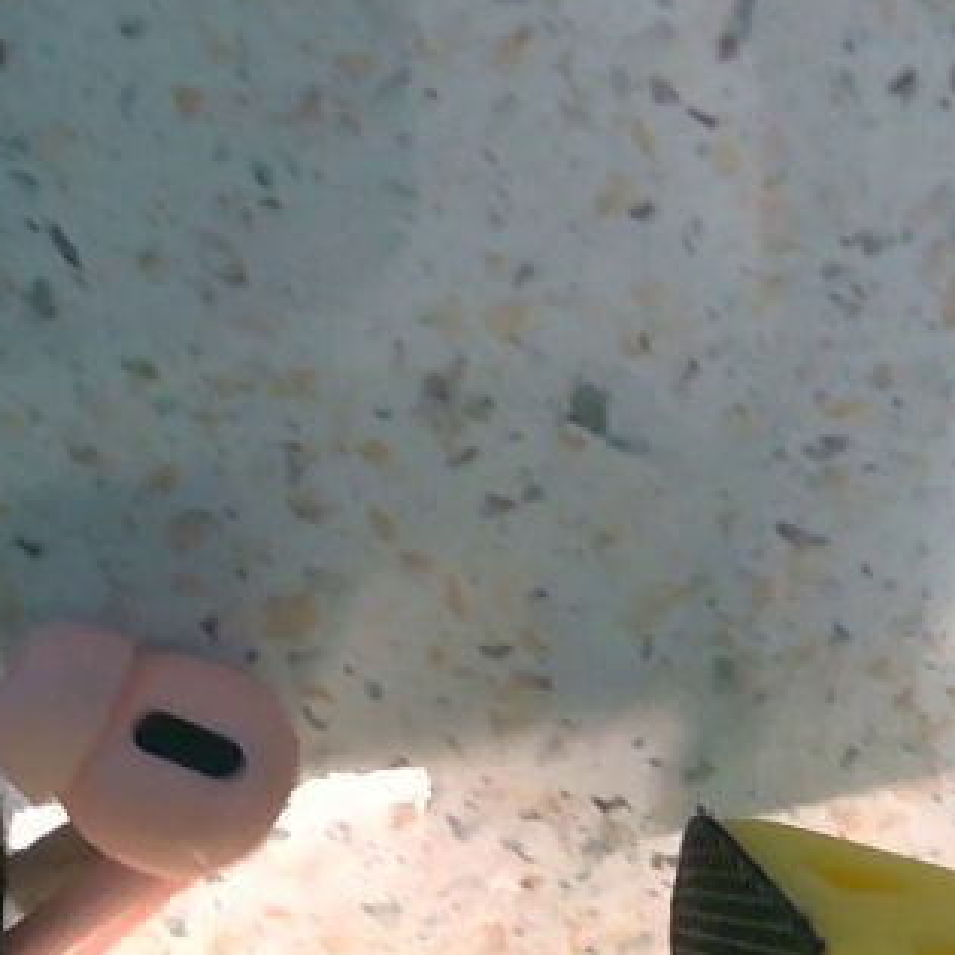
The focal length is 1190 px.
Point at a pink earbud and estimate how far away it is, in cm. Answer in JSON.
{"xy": [171, 753], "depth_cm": 8.2}
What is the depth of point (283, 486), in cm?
8.7
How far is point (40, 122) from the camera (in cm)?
7.8
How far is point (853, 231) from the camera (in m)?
0.086
